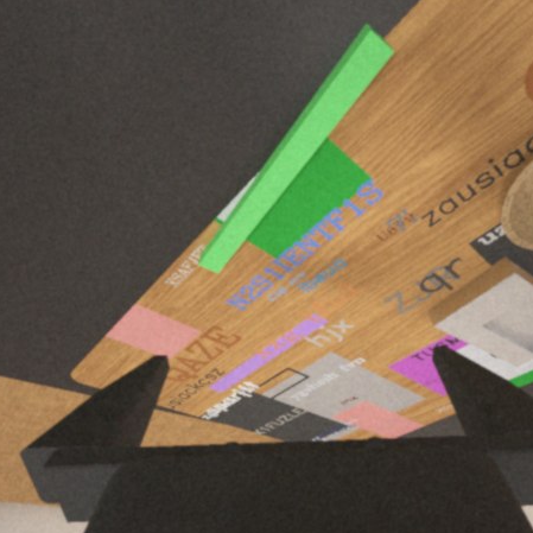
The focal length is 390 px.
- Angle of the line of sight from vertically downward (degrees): 45
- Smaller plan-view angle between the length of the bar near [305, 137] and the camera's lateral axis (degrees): 57
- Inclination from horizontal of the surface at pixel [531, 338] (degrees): 0
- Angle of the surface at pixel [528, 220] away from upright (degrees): 40
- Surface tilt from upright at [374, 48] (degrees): 90
